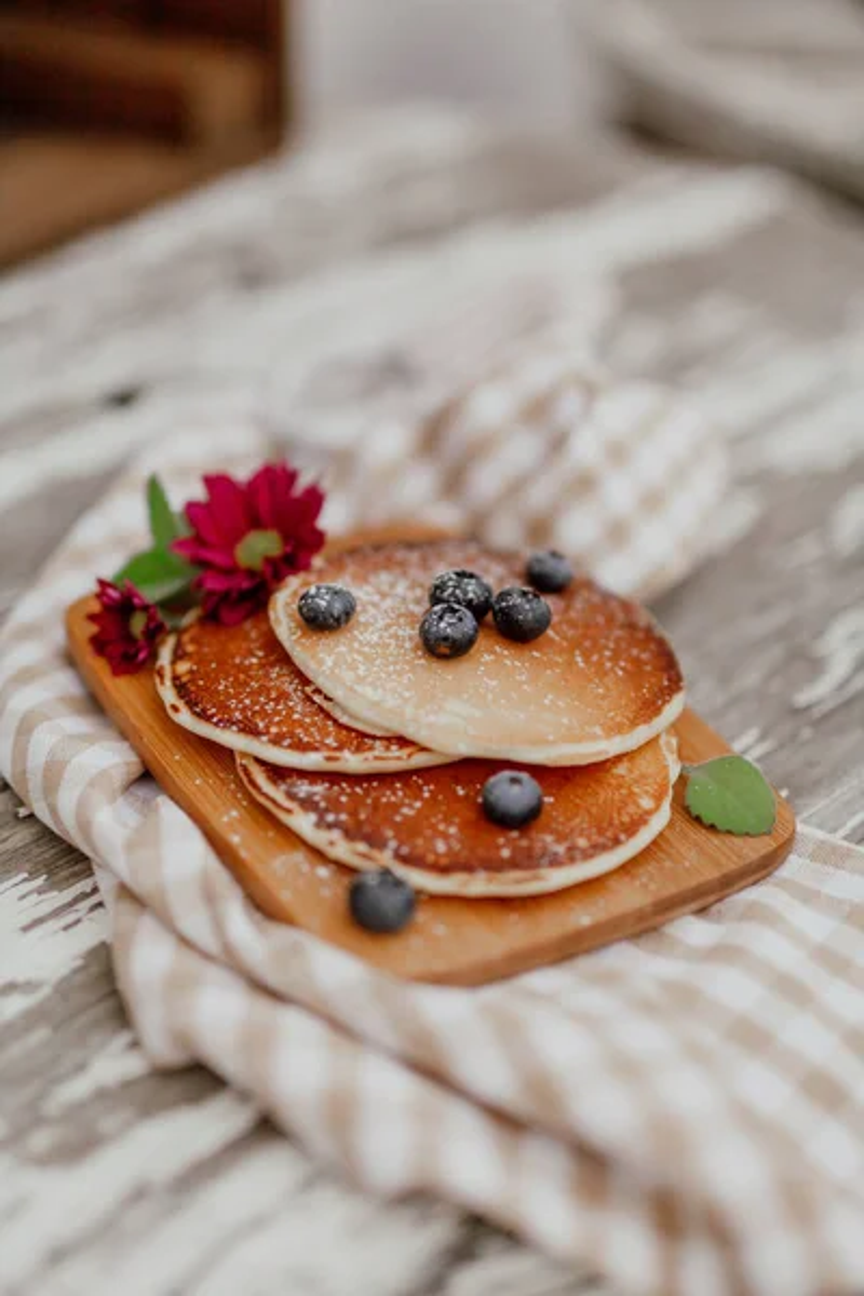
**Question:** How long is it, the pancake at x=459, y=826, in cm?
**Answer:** Looks like 9.6 cm.

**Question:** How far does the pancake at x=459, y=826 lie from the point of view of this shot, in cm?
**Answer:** Roughly 48.4 cm from the viewpoint.

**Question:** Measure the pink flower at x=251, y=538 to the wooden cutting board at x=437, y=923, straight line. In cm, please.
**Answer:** approx 13.9 cm

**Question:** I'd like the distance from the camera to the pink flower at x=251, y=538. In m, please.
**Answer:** I'd say 0.556 m.

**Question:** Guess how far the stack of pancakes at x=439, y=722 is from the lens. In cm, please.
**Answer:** 49.3 cm or so.

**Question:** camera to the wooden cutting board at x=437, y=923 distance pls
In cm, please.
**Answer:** It's roughly 47.1 cm from the lens.

